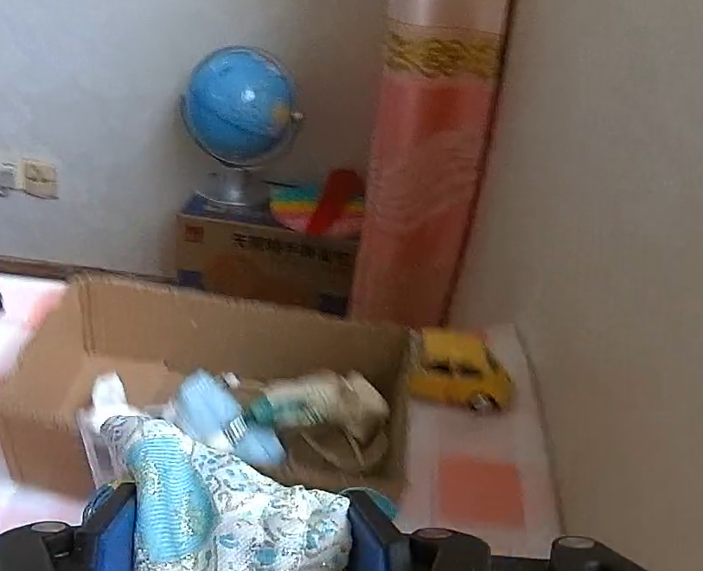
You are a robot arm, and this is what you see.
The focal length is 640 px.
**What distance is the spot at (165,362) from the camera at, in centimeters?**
approx. 43.6 cm

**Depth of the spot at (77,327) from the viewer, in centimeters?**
approx. 41.7 cm

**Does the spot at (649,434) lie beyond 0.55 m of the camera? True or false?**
false

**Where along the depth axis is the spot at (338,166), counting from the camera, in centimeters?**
approx. 129.7 cm

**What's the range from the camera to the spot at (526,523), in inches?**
approx. 14.7 in

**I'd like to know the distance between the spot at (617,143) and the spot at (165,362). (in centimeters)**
approx. 35.2 cm

